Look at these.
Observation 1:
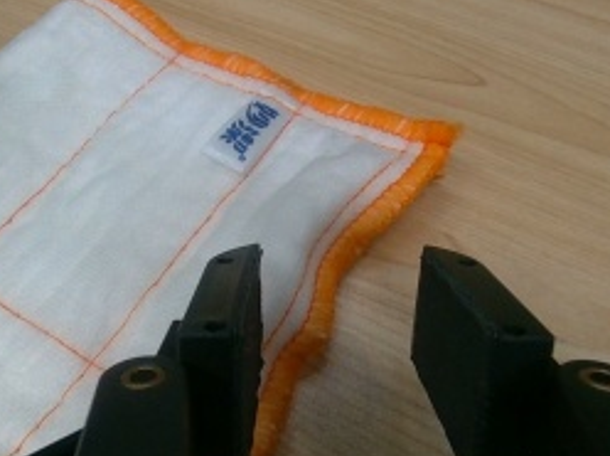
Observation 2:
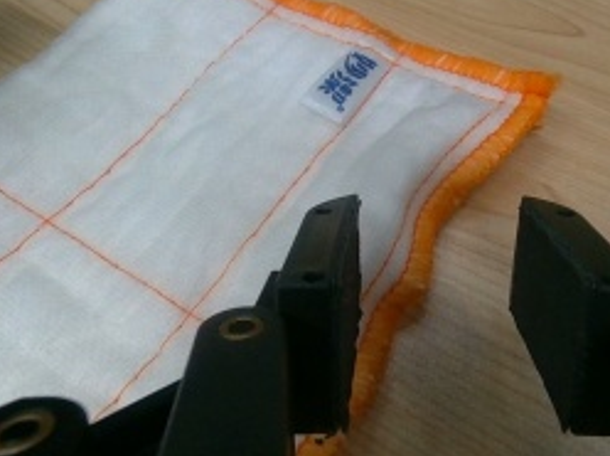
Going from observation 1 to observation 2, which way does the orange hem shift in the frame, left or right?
right
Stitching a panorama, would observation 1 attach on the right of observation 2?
yes
